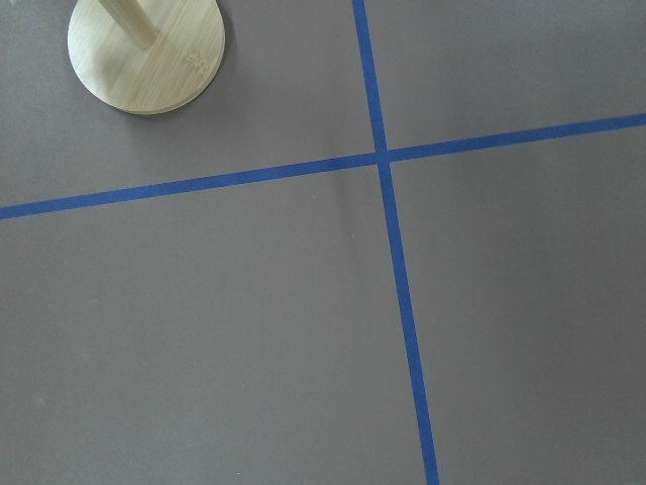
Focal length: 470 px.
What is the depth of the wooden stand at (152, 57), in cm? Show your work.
True size ≈ 12.3 cm
Edges: (70, 57), (222, 57)
Size in the image = 222 − 70 = 152 px
Depth = focal length × true size ÷ size in the image = 470 × 12.3 ÷ 152 = 38.0 cm
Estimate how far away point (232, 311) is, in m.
0.380
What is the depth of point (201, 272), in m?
0.382
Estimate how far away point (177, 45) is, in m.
0.377
